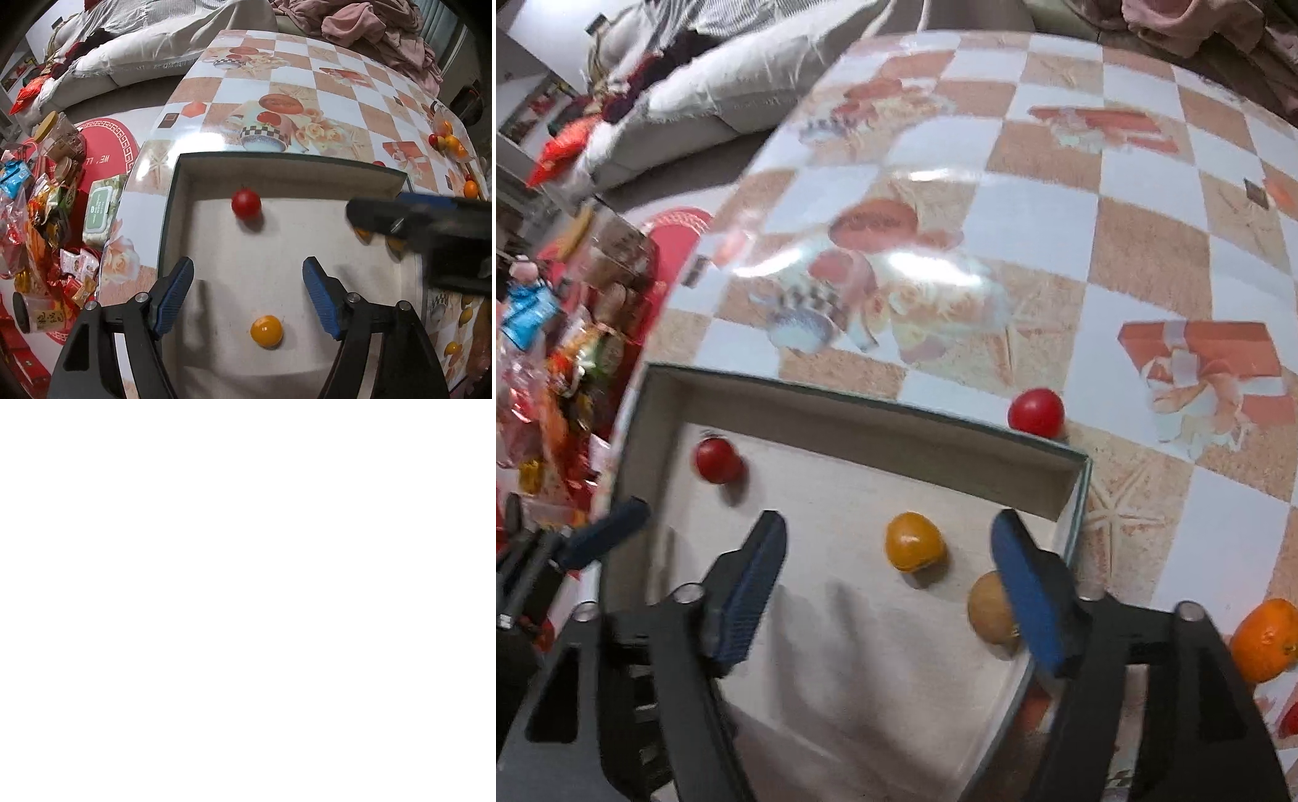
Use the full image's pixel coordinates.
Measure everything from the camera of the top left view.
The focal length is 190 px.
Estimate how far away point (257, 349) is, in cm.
11.3
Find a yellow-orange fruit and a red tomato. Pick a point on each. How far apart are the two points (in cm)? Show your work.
Yellow-orange fruit: pixel (266, 331), depth ≈ 10.3 cm
Red tomato: pixel (246, 204), depth ≈ 13.5 cm
Gap in the image plane ≈ 8.3 cm
Depth gap = 13.5 − 10.3 = 3.2 cm
Total distance = √(gap in the image plane² + depth gap²) = √(8.3² + 3.2²) = 8.9 cm
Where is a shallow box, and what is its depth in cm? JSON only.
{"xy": [172, 196], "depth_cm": 12.5}
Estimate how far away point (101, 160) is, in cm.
40.5
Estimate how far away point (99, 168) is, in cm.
39.5
